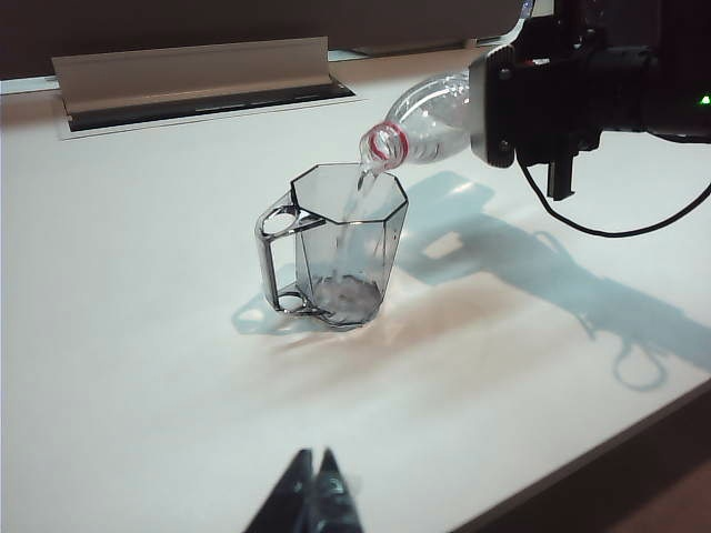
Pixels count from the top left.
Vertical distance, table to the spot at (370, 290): 3.6 cm
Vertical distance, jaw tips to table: 19.6 cm
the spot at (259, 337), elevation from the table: 0.0 cm
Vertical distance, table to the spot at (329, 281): 4.8 cm
